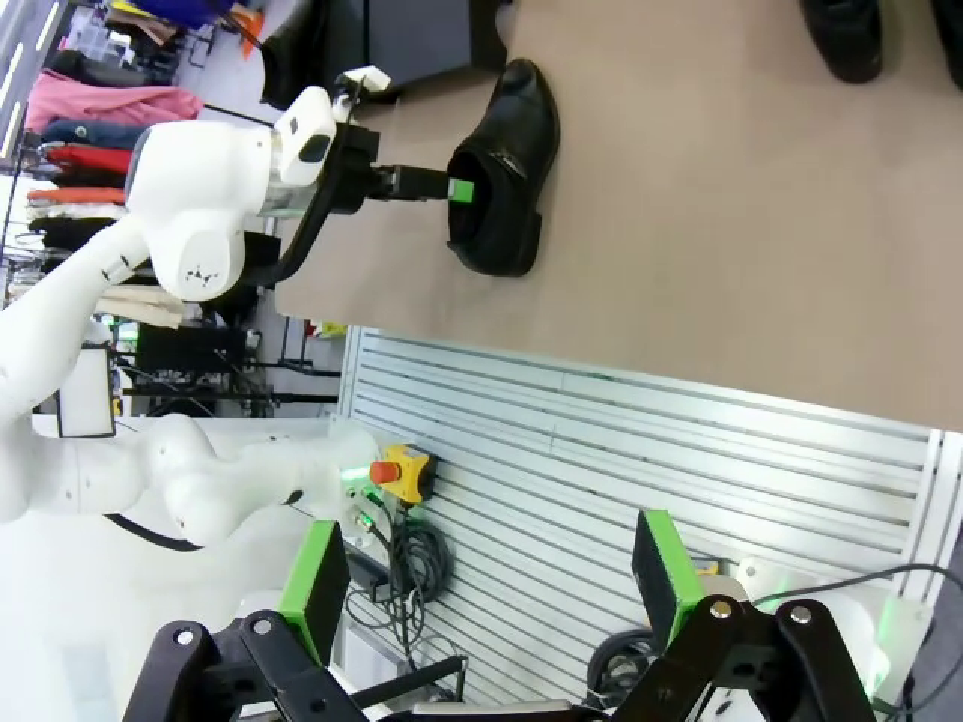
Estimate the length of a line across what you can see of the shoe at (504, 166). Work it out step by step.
Actual size ≈ 10.4 cm
Edge pixels: (453, 156), (546, 175)
Apparent size = √((546 − 453)² + (175 − 156)²) = 95 px
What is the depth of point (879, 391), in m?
0.365
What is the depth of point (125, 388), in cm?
244.8
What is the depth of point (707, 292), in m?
0.473
